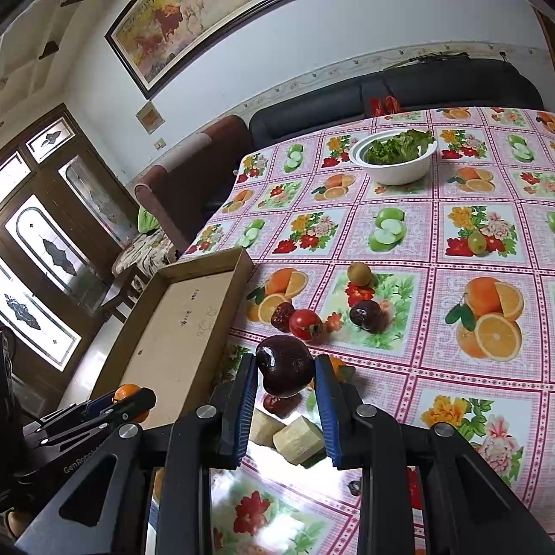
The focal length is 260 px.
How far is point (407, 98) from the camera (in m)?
0.940
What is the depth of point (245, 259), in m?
0.371
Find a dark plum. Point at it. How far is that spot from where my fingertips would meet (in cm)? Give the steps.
Where the fingertips would meet: pixel (285, 366), depth ~ 12.9 cm
Dark plum: pixel (284, 370), depth ~ 11.1 cm
Ahead = object depth - fingertip depth = 11.1 - 12.9 = -1.8 cm
Right of the fingertips ~ -0.1 cm
Down from the fingertips ~ -0.3 cm
Straight-line distance = sqrt(ahead**2 + right**2 + down**2) = sqrt((-1.8)**2 + (-0.1)**2 + (-0.3)**2) = 1.8 cm
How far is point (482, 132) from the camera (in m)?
0.317
